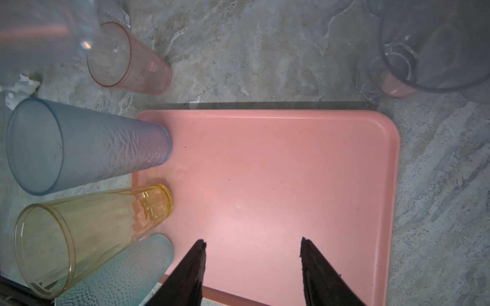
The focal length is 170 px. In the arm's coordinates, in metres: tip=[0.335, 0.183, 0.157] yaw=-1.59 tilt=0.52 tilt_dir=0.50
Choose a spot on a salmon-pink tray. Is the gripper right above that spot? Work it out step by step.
Salmon-pink tray: at (271, 177)
Spot straight below the gripper: (279, 187)
Error right in the picture ~ -0.011 m
Error up in the picture ~ 0.012 m
Picture right, in the arm's axes = (cos(yaw), sin(yaw)) = (cos(-1.59), sin(-1.59)) = (-0.019, -1.000)
Picture up, in the arm's axes = (-sin(yaw), cos(yaw)) = (1.000, -0.019)
Move = error right * picture right + error up * picture up = -0.011 * (-0.019, -1.000) + 0.012 * (1.000, -0.019) = (0.012, 0.011) m
Target = tip + move = (0.335, 0.183) + (0.012, 0.011) = (0.347, 0.194) m
Distance to move = sqrt(0.012**2 + 0.011**2) = 0.016 m
Lined up (within 0.02 m)? 0.016 < 0.02, so yes
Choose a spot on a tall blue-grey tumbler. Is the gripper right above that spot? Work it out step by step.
Tall blue-grey tumbler: at (72, 145)
Spot straight below the gripper: (279, 187)
Error right in the picture ~ -0.163 m
Error up in the picture ~ 0.053 m
Picture right, in the arm's axes = (cos(yaw), sin(yaw)) = (cos(-1.59), sin(-1.59)) = (-0.019, -1.000)
Picture up, in the arm's axes = (-sin(yaw), cos(yaw)) = (1.000, -0.019)
Move = error right * picture right + error up * picture up = -0.163 * (-0.019, -1.000) + 0.053 * (1.000, -0.019) = (0.056, 0.162) m
Target = tip + move = (0.335, 0.183) + (0.056, 0.162) = (0.391, 0.345) m
Distance to move = sqrt(0.056**2 + 0.162**2) = 0.171 m
Lined up (within 0.02 m)? 0.171 >= 0.02, so no
